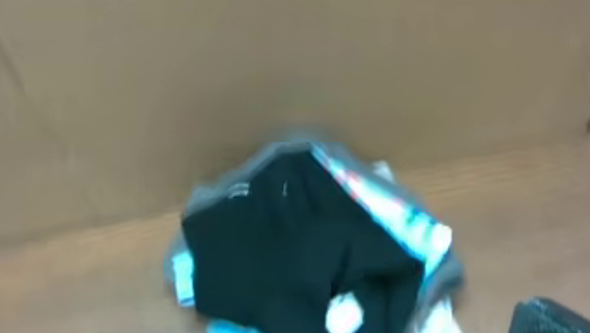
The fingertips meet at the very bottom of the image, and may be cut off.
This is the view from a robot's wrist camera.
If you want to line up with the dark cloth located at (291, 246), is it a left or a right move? right
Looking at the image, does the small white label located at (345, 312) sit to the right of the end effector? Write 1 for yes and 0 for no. 1
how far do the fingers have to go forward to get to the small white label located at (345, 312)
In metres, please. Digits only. 0.309
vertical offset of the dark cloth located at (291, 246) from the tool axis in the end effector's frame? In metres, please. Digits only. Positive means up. -0.251
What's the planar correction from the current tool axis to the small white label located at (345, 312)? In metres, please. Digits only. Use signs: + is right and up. (0.088, -0.288)
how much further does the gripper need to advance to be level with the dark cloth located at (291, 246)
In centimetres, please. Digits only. 35.4
